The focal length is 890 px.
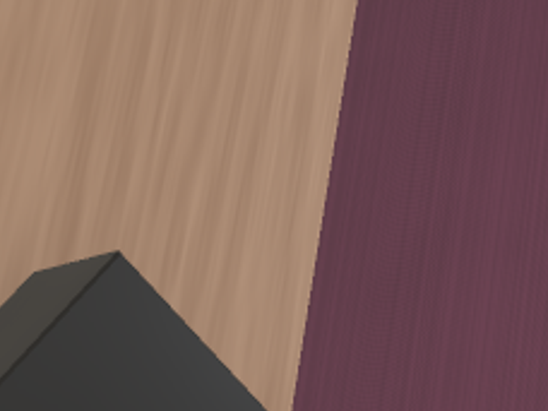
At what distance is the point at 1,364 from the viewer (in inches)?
6.49

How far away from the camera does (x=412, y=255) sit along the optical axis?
1.796 feet

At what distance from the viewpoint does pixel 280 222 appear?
0.263 meters

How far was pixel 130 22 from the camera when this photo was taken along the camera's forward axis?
0.246 metres

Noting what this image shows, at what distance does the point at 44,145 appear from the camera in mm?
227

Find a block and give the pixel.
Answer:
(75, 383)
